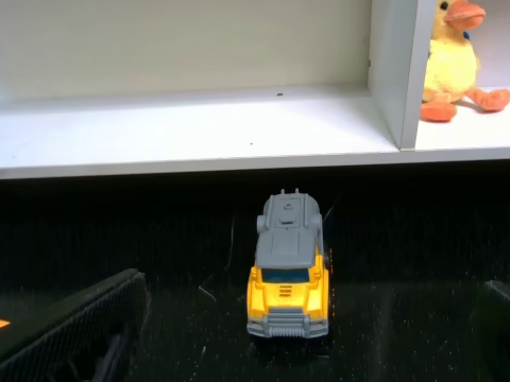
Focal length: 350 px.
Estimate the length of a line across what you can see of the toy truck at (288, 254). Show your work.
Physical size: about 10.7 cm
Edge pixels: (288, 194), (288, 336)
Apparent size = 336 - 194 = 142 px
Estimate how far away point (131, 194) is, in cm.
43.1
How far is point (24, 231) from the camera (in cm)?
38.1
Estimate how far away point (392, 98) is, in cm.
31.2
